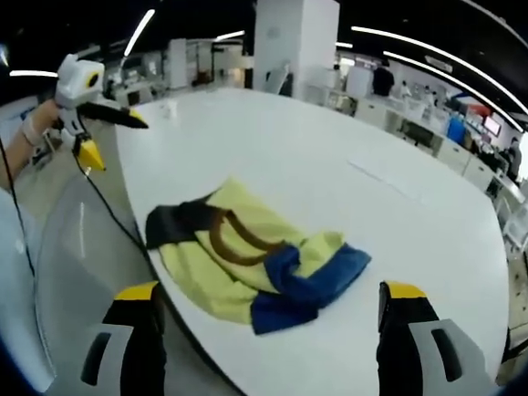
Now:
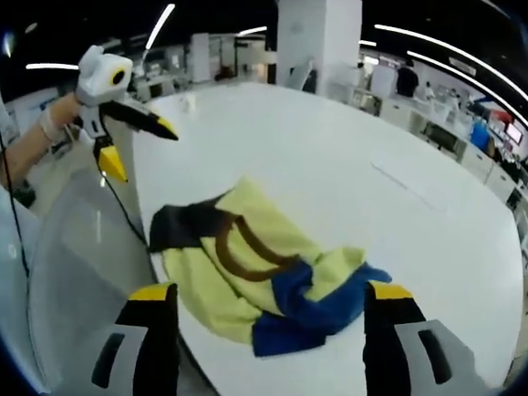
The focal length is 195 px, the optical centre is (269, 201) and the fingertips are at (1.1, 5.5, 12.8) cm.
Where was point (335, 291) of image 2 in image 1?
[321, 268]
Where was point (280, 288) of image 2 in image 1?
[272, 268]
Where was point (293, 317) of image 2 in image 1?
[286, 294]
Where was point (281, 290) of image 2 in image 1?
[274, 270]
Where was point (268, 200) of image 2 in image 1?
[254, 197]
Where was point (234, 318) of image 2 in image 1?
[233, 300]
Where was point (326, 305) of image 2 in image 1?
[314, 280]
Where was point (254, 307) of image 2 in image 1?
[250, 288]
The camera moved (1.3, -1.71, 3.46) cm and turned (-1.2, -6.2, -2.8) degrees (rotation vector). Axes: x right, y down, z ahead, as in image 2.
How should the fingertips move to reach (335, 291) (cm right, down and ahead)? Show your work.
Same point in image 1: (321, 268)
Lens distortion: too large to triangulate
Estimated depth ~ 20.6 cm
Right of the camera ~ 7.9 cm
Down from the camera ~ 10.8 cm
From the fingertips = (right, down, depth) - fingertips = (7.9, 10.8, 20.6) - (1.1, 5.5, 12.8) = (6.8, 5.3, 7.8) cm
Is that point where the fingertips would close? no
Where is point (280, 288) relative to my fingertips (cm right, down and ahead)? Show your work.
Same point in image 1: (272, 268)
Lens distortion: too large to triangulate
Estimated depth ~ 20.6 cm
Right of the camera ~ 1.2 cm
Down from the camera ~ 10.0 cm
From the fingertips = (right, down, depth) - fingertips = (1.2, 10.0, 20.6) - (1.1, 5.5, 12.8) = (0.1, 4.5, 7.8) cm
Is that point where the fingertips would close? no
